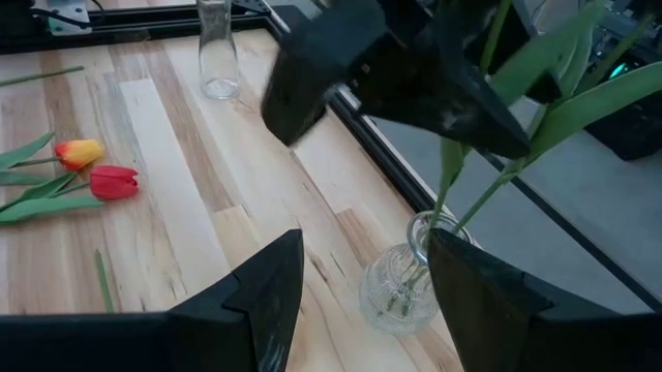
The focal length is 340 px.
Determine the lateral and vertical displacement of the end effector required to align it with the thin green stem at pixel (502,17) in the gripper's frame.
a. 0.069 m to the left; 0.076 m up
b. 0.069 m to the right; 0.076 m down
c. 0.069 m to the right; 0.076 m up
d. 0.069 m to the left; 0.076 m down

c

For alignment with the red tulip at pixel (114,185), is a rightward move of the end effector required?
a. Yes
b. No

b

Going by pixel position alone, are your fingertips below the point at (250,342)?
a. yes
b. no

b

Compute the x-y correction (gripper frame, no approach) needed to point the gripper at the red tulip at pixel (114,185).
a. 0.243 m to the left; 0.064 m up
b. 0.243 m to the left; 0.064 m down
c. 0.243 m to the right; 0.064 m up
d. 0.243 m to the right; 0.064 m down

b

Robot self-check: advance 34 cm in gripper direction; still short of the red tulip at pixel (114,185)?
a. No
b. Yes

a

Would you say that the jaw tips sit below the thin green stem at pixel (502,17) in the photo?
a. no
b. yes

b

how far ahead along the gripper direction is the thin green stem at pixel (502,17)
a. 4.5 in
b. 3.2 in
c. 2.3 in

b

